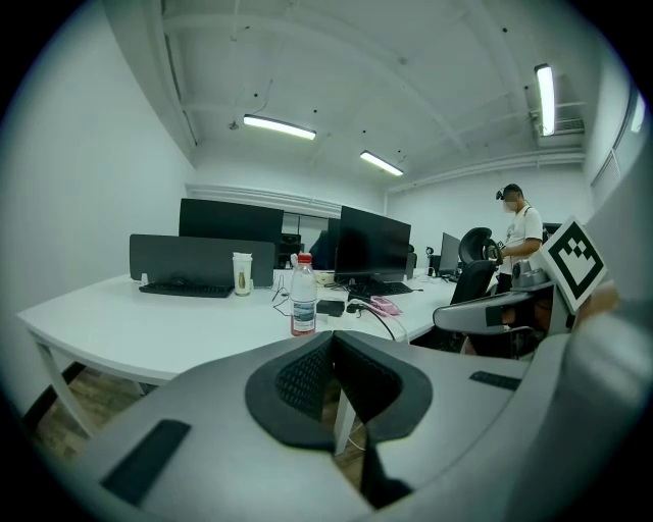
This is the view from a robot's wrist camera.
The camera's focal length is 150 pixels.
front-most of the spot at x=374, y=146, the spot at x=267, y=233 ... The spot at x=267, y=233
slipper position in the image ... Slipper not visible
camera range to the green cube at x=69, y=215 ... Not in view
the bottle at x=303, y=297 camera depth ... 0.33 m
